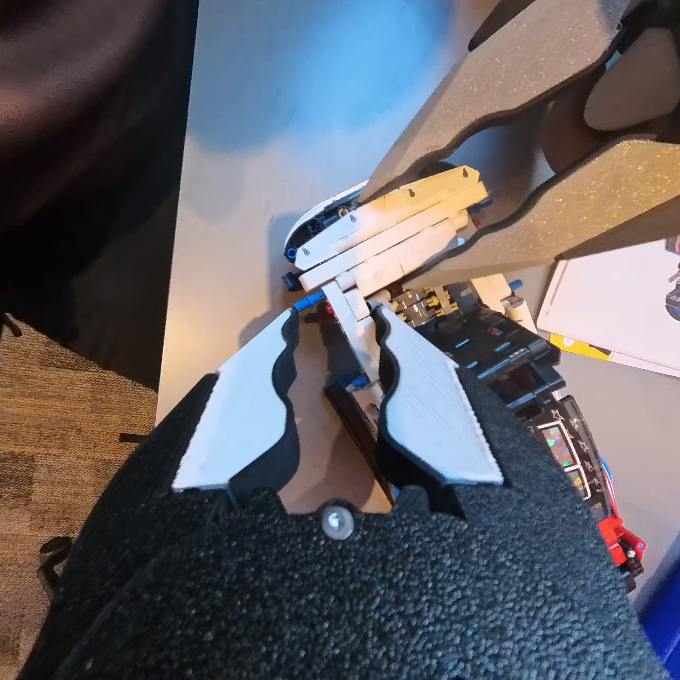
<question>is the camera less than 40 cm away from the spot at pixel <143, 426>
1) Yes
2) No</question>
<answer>2) No</answer>
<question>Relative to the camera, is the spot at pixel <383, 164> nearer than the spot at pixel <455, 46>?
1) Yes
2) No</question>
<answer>1) Yes</answer>
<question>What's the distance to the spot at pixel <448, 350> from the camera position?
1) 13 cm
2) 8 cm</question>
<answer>1) 13 cm</answer>
